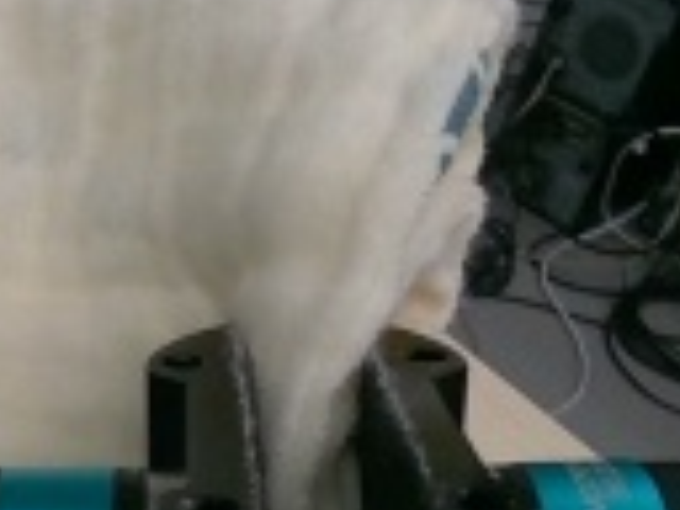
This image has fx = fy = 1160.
I need to know: is the surface at x=608, y=507 nearer the camera than the surface at x=252, y=156 is? (yes/no) yes
How far would I have to move to get from the surface at x=608, y=507 to the surface at x=252, y=156 in a straight line in centimetres? No need to be exact. Digits only. 5
is the surface at x=496, y=395 more distant from the lens than the surface at x=13, y=108
(yes/no) yes
Now find how far the surface at x=672, y=438 is from the surface at x=98, y=406. In centimetres, please. No need to be exact. Digits only. 139
camera to the surface at x=98, y=406 distance pls
In centimetres, please. No need to be exact. Digits only. 13
